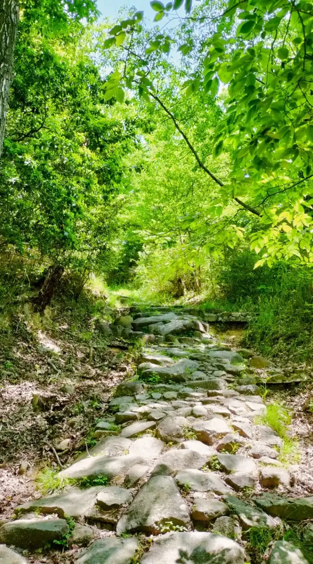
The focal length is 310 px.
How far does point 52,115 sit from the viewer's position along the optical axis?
16.0 ft

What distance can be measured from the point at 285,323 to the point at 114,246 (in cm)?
443

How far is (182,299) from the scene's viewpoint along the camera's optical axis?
11.6m

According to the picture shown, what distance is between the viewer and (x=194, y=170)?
6891 mm

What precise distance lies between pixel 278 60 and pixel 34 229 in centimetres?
435

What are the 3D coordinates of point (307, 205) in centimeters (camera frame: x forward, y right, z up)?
(272, 133, 68)

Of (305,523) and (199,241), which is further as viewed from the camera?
(199,241)

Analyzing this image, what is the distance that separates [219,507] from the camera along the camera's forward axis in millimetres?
1986

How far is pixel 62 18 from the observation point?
201 inches

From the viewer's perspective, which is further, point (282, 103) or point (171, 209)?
point (171, 209)

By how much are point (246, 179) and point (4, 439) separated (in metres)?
3.52

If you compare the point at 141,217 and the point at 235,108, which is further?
the point at 141,217

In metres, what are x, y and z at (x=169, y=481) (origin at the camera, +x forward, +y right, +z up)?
(2.23, 0.09, -1.44)

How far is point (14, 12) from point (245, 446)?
401 centimetres

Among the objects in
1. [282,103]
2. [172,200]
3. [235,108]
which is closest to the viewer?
[282,103]

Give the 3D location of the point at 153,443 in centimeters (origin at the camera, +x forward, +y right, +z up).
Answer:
(291, -2, -152)

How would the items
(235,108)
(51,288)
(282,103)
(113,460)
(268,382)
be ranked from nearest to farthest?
(282,103) < (235,108) < (113,460) < (268,382) < (51,288)

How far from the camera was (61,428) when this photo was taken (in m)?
3.56

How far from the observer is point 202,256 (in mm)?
2947

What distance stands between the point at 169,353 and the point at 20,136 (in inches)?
172

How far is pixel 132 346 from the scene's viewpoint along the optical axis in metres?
6.46

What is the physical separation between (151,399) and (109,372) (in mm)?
1457

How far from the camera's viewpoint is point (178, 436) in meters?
3.00
